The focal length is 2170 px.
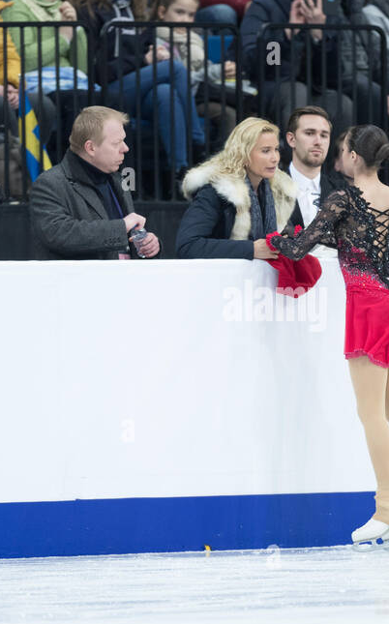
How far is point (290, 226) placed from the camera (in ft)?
30.6

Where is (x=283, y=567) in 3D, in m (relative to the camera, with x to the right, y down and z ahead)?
(0.35, 1.00, 8.53)

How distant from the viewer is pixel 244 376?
9245mm

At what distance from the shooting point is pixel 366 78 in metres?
11.8

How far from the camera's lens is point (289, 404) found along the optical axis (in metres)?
9.31

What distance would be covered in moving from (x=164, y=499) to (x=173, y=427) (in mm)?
306

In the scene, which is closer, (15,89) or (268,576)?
(268,576)

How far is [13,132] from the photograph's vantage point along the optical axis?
11.2 metres

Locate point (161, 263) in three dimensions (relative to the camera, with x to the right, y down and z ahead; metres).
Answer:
(-0.14, -0.20, 9.13)

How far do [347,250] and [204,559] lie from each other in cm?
141

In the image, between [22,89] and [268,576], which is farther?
[22,89]

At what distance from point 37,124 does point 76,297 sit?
235 cm

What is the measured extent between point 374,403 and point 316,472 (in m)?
0.54

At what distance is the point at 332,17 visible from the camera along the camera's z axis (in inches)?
467

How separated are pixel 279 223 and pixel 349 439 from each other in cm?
102

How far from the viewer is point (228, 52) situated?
38.4ft

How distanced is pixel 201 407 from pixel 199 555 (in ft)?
2.05

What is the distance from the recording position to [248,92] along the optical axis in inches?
462

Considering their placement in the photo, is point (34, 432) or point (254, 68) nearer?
point (34, 432)

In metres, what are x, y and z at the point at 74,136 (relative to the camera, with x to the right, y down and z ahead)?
(-0.51, -0.74, 9.20)

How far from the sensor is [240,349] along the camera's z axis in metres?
9.23
